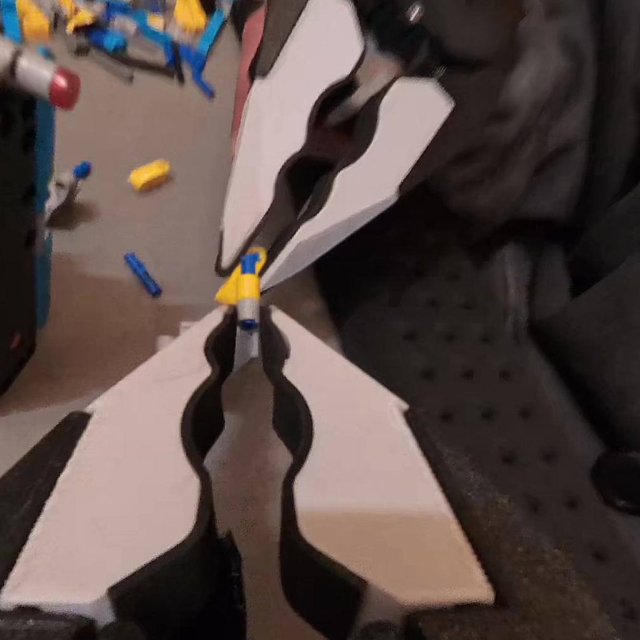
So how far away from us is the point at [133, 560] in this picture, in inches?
The depth is 2.4 inches.
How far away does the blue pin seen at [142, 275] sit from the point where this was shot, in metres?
It's about 0.219 metres away.
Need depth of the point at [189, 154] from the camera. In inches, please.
11.7 inches from the camera.
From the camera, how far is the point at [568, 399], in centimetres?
It's 32.7 centimetres away.
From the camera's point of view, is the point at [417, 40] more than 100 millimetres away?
yes
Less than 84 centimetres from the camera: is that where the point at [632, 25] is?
yes
